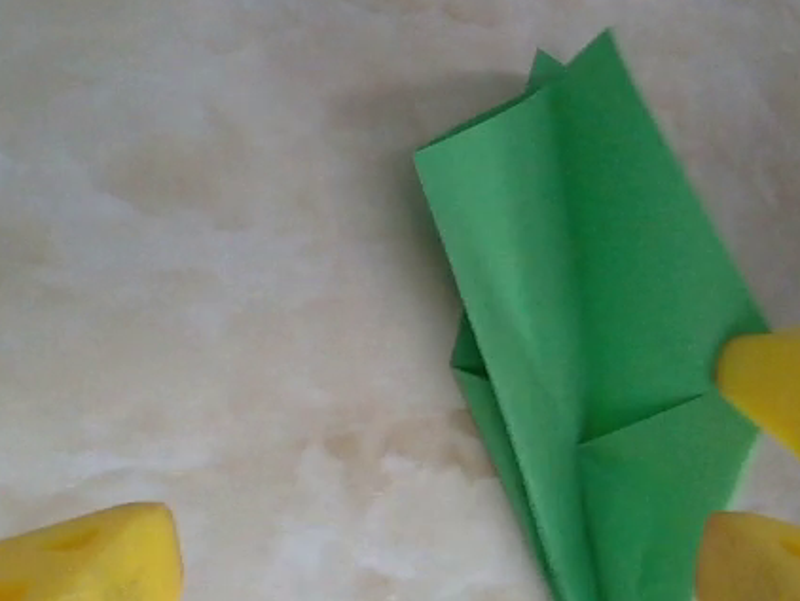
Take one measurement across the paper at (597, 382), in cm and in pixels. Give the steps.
Real span ≈ 8.1 cm
Endpoints: (483, 434), (758, 311)
Apparent span = √((758 - 483)² + (434 - 311)²) = 301 px
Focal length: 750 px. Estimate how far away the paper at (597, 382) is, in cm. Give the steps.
Depth = focal length × real span / apparent span = 750 × 8.1 / 301 = 20.2 cm
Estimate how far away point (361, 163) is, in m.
0.190
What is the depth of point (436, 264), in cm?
20.1
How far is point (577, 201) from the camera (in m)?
0.205
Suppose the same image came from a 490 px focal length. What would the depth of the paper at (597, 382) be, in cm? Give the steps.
Depth = focal length × real span / apparent span = 490 × 8.1 / 301 = 13.2 cm
